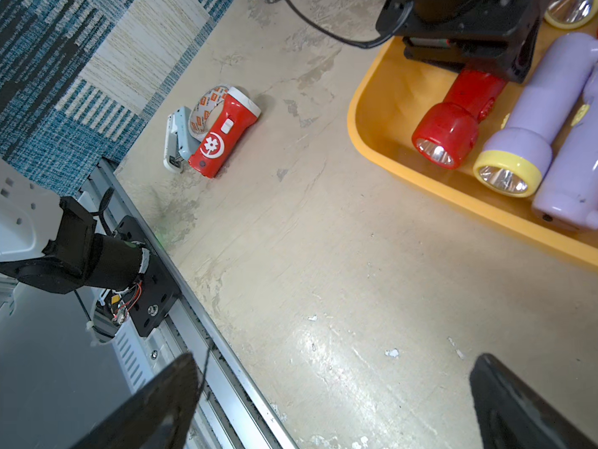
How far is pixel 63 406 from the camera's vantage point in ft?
1.461

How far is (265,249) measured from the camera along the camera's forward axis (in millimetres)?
341

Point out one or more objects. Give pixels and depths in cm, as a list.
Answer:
- red flashlight (456, 124): 21.5 cm
- tape roll (210, 102): 45.8 cm
- lilac flashlight (522, 138): 19.0 cm
- stapler (176, 140): 47.7 cm
- red-and-white flashlight (222, 136): 40.0 cm

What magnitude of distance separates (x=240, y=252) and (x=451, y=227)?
0.241m

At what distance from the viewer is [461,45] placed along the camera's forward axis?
16.5 cm

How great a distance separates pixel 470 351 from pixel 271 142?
318 millimetres

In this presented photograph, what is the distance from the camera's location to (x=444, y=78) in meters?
0.276

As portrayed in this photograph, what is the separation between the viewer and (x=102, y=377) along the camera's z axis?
0.423 metres

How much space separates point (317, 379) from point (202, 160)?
29.5 cm

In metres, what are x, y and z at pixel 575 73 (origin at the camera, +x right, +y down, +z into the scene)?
(0.214, -0.110, 0.189)

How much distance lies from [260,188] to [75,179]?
1.626 feet

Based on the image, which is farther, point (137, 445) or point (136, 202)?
point (136, 202)

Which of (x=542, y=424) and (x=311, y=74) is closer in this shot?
(x=542, y=424)

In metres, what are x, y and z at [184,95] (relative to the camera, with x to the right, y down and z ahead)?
(-0.213, -0.229, 0.561)

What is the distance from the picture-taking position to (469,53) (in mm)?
164

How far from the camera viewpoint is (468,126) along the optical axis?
0.707 feet

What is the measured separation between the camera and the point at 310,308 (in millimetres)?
287

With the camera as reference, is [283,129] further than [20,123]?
No
